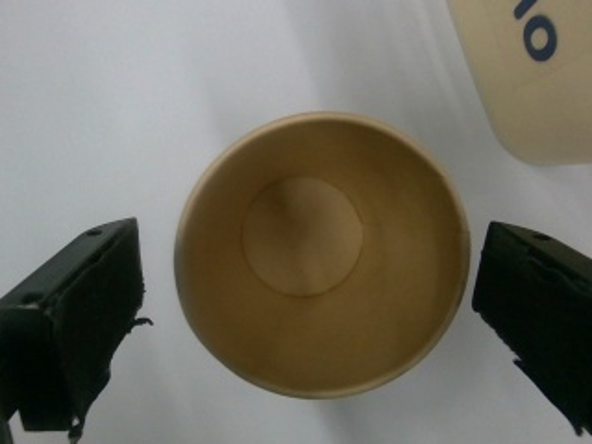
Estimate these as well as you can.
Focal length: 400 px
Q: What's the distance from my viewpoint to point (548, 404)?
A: The picture puts point (548, 404) at a depth of 0.193 m.
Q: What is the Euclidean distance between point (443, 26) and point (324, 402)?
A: The direct distance between point (443, 26) and point (324, 402) works out to 0.178 m.
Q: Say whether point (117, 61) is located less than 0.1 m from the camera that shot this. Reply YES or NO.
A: NO
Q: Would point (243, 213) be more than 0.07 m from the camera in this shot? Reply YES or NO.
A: YES
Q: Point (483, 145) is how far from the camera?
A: The depth of point (483, 145) is 0.186 m.
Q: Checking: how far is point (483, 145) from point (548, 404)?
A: The 3D distance between point (483, 145) and point (548, 404) comes to 0.123 m.
